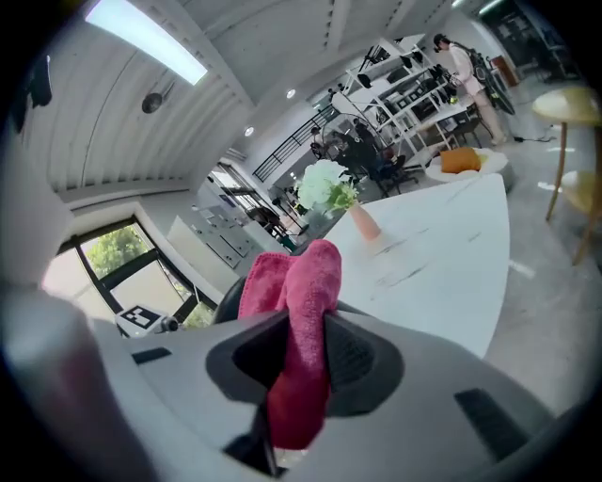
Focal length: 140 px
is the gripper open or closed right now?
it's closed on something soft.

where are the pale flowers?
they're in a pink vase on the white table.

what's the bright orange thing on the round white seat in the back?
a cushion

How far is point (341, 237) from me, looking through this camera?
approx. 0.61 metres

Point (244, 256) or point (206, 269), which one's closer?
point (206, 269)

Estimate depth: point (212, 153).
approx. 2.09 metres

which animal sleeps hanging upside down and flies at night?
a bat

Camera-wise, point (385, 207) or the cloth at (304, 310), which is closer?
the cloth at (304, 310)

